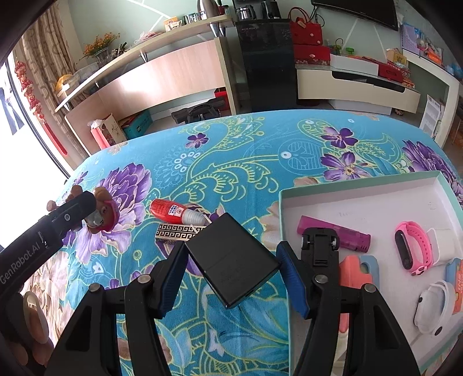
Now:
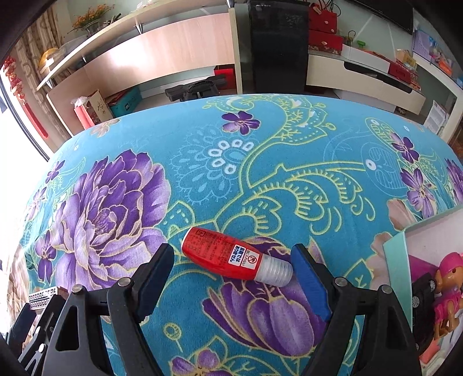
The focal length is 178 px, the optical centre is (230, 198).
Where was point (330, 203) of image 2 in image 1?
[239, 183]
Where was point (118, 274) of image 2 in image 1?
[117, 228]
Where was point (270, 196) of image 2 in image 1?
[201, 181]
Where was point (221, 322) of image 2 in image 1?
[162, 248]
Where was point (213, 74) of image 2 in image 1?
[213, 96]
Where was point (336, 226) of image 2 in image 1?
[239, 196]
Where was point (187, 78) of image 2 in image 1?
[192, 101]
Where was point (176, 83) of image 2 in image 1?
[182, 106]
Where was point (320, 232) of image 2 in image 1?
[227, 200]
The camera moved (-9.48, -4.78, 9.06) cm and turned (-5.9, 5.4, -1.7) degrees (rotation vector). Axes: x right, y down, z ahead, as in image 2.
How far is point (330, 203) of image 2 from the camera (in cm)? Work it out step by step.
In image 1: (239, 183)
Lens distortion: too large to triangulate
Depth ~ 13.5 cm
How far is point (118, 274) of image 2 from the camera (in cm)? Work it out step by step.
In image 1: (117, 228)
Lens distortion: too large to triangulate
Depth ~ 12.0 cm
